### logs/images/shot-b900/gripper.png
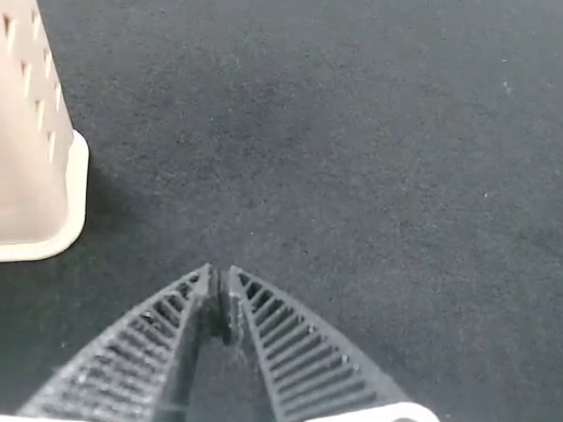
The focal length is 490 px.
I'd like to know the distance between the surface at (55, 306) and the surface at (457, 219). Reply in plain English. 175 millimetres or so.
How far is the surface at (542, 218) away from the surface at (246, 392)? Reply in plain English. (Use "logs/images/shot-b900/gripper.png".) Straight line: 158 millimetres.
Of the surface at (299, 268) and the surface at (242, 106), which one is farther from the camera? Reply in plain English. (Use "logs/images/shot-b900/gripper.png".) The surface at (242, 106) is further away.
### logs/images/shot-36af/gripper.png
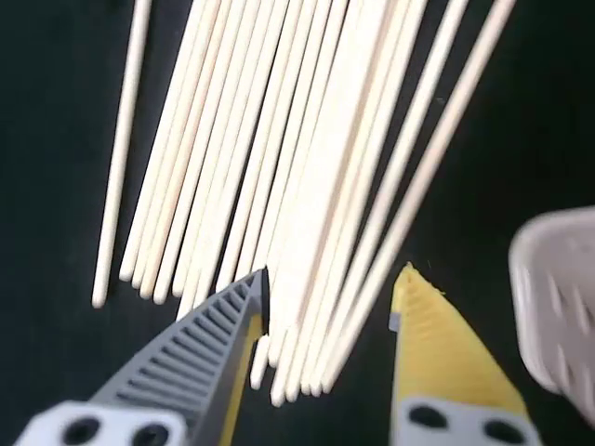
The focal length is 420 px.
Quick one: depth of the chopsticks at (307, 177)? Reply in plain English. Around 176 millimetres.
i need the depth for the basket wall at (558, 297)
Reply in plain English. Depth: 149 millimetres.
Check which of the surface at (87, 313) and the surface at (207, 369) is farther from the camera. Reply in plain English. the surface at (87, 313)
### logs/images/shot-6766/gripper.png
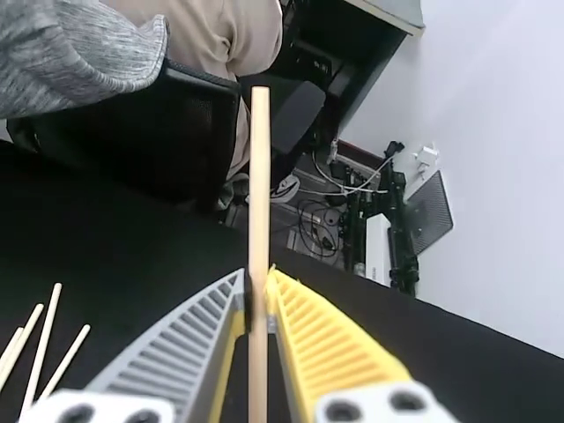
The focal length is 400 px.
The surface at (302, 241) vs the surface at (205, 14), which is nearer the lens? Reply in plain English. The surface at (205, 14) is closer.
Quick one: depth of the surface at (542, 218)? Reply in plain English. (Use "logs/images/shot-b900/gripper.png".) 237 millimetres, roughly.
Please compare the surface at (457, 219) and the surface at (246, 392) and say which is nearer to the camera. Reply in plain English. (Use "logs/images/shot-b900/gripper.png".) The surface at (246, 392), it seems.
